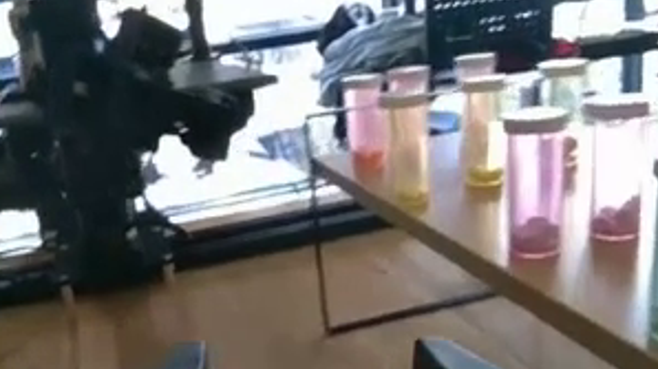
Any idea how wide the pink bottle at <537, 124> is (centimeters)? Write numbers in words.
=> Two centimetres.
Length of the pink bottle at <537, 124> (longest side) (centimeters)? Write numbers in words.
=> Six centimetres.
